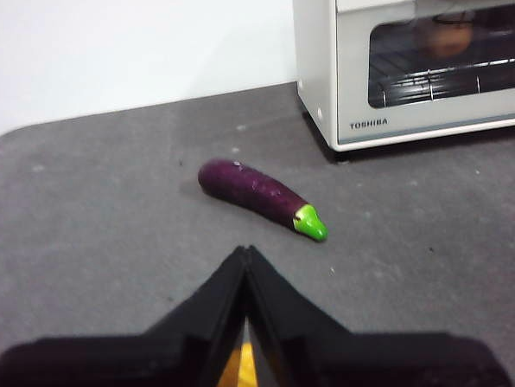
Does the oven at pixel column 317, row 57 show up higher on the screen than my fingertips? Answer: yes
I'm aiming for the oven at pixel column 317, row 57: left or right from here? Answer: right
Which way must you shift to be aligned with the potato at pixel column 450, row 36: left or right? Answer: right
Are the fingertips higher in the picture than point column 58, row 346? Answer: yes
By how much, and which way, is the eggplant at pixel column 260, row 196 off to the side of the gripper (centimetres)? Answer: 1.4 to the right
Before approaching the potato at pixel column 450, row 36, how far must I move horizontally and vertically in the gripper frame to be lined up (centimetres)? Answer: 20.1 to the right, 6.7 up
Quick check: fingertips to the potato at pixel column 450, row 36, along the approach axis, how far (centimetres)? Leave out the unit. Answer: 30.8
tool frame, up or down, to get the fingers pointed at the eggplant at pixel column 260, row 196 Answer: down
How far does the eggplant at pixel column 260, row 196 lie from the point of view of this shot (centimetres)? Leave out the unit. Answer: 37.9
